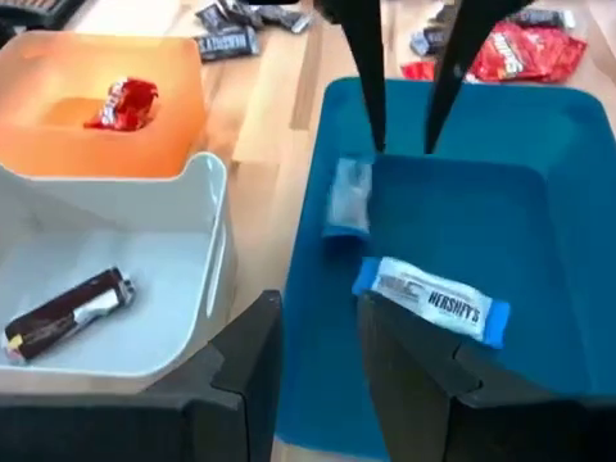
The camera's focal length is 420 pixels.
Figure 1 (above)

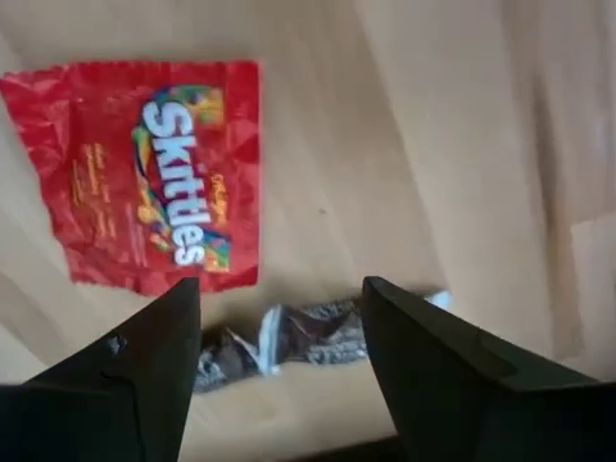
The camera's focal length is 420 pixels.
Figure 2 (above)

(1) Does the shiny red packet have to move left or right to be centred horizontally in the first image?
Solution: right
